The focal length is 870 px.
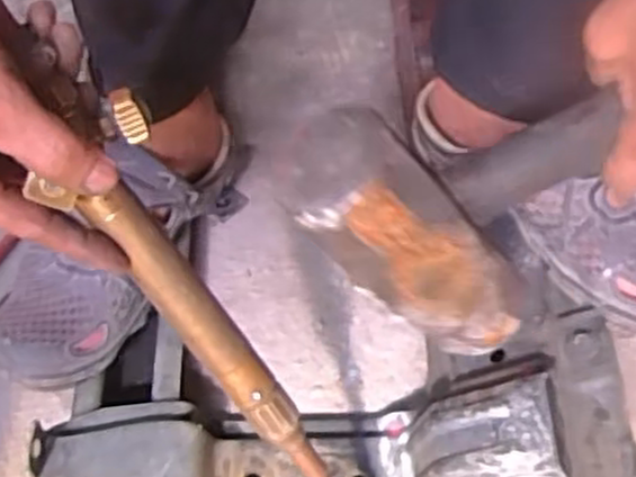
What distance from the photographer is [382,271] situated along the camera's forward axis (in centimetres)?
39.5

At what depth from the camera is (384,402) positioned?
62.7 centimetres

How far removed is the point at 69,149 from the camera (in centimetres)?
35.1

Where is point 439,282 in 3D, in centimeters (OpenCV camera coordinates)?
(5.7, 2.2, 41.3)

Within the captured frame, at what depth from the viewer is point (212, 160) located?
664mm

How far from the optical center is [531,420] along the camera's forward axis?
50.3 centimetres

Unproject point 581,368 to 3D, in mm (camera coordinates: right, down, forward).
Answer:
(162, 81, 541)

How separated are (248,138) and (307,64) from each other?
0.112 metres

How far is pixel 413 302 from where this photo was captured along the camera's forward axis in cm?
41.5

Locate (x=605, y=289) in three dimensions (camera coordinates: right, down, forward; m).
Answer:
(0.179, 0.033, 0.550)

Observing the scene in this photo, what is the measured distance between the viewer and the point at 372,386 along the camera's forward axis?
63.2cm

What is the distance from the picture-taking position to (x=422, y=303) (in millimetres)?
417

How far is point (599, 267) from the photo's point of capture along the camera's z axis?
55.0cm

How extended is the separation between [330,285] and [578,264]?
19.3 centimetres
